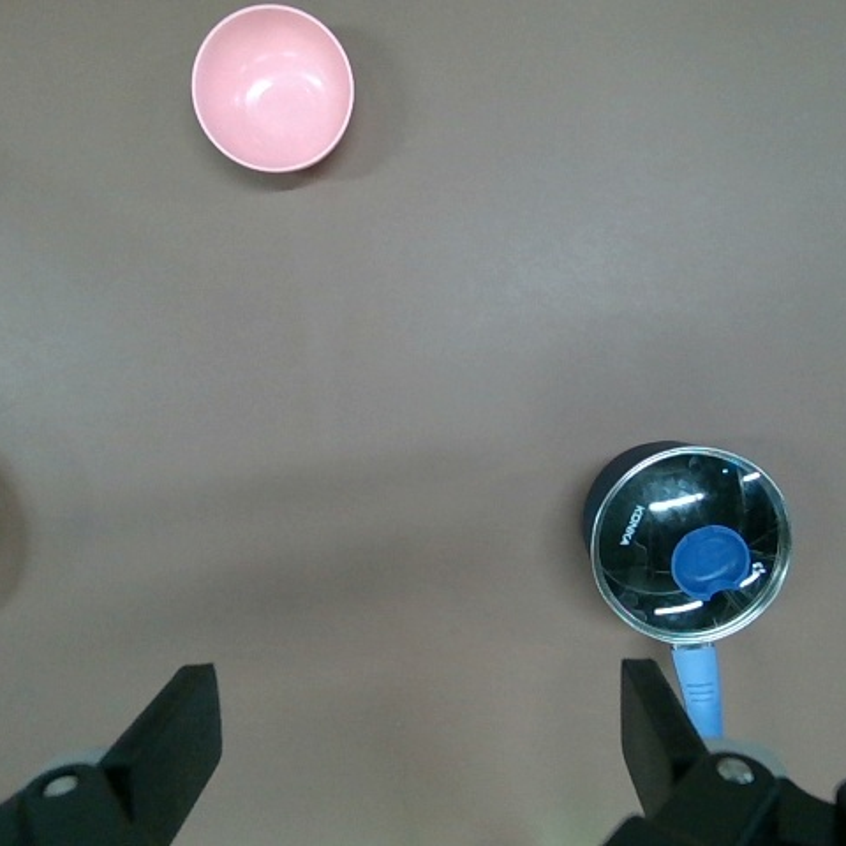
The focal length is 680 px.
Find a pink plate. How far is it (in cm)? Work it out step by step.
Location: (272, 74)
Opposite edges: (192, 89), (353, 89)
Size in pixels = 353 - 192 = 161 px
Real size ≈ 13.7 cm
Depth = focal length * real size / size in pixels = 680 * 13.7 / 161 = 57.9 cm
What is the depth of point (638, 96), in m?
0.62
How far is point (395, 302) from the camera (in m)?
0.64
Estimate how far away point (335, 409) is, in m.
0.65
